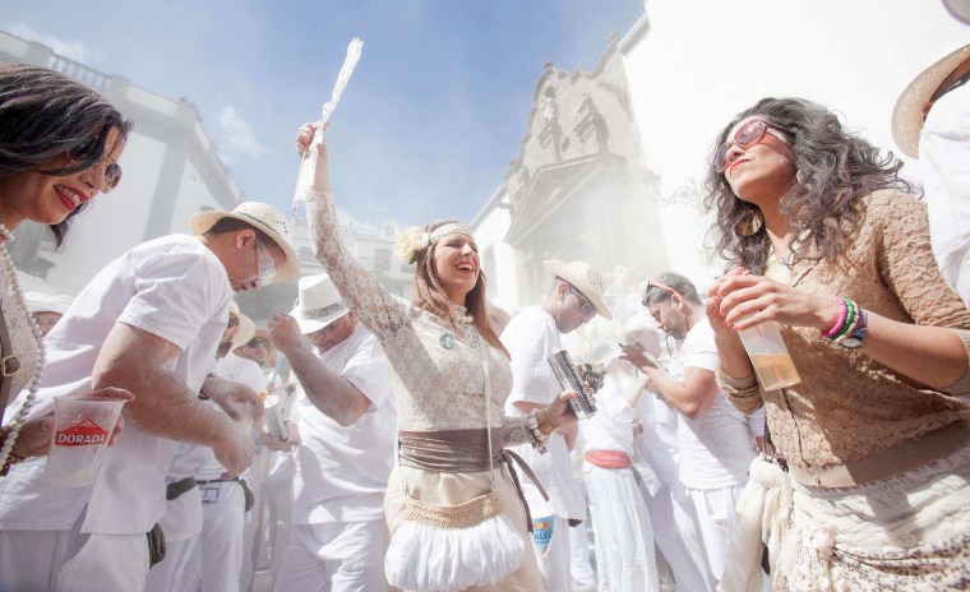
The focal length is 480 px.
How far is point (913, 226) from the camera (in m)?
0.719
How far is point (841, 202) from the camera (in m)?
0.791
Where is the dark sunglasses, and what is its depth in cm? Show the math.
Pixel: (744, 139)
Edge pixels: (714, 160), (774, 124)
Size in pixels = √((774 - 714)² + (160 - 124)²) = 70 px
Actual size ≈ 13.6 cm
Distance = focal length · actual size / size in pixels = 480 · 13.6 / 70 = 93.3 cm
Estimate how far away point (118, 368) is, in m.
0.856
